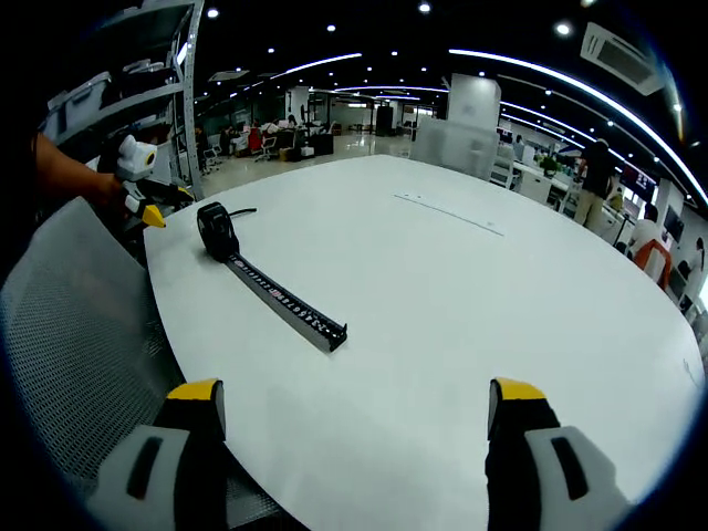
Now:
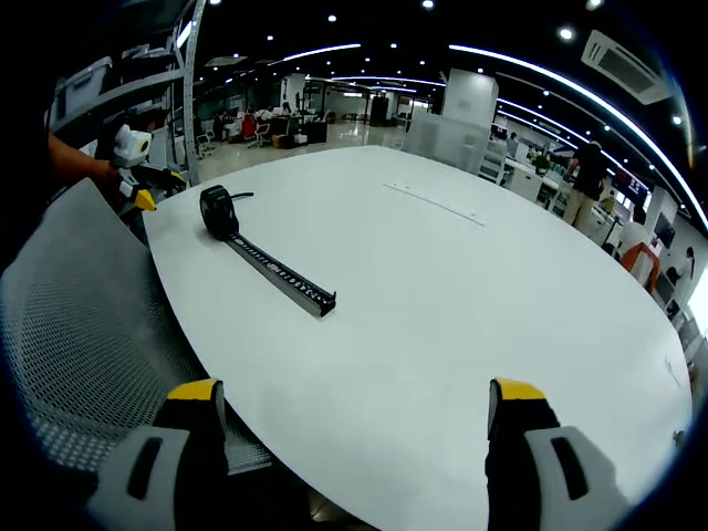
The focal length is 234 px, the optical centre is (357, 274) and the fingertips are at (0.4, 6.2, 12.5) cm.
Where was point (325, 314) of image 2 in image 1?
[335, 349]
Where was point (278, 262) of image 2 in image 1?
[281, 288]
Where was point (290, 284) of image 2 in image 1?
[294, 314]
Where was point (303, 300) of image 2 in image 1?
[310, 332]
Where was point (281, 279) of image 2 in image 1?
[284, 307]
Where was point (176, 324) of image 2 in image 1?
[171, 355]
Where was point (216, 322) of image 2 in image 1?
[213, 356]
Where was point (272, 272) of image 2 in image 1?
[275, 299]
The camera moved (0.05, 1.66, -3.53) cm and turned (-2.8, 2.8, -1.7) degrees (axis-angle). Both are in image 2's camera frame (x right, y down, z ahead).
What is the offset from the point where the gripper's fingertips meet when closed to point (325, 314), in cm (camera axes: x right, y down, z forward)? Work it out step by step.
Same point in image 1: (335, 349)
Lens distortion: too large to triangulate
Estimated depth ≈ 26.4 cm
Right of the camera ≈ -3.7 cm
Down from the camera ≈ 4.7 cm
From the fingertips = (right, down, depth) − fingertips = (-3.7, 4.7, 26.4) − (0.4, 6.2, 12.5) = (-4.1, -1.5, 13.9) cm
Would the fingertips close on that exact spot? no
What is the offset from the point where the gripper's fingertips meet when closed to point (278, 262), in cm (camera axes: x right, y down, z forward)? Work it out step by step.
Same point in image 1: (281, 288)
Lens distortion: too large to triangulate
Estimated depth ≈ 31.0 cm
Right of the camera ≈ -10.9 cm
Down from the camera ≈ -1.6 cm
From the fingertips = (right, down, depth) − fingertips = (-10.9, -1.6, 31.0) − (0.4, 6.2, 12.5) = (-11.3, -7.8, 18.5) cm
Would the fingertips close on that exact spot? no
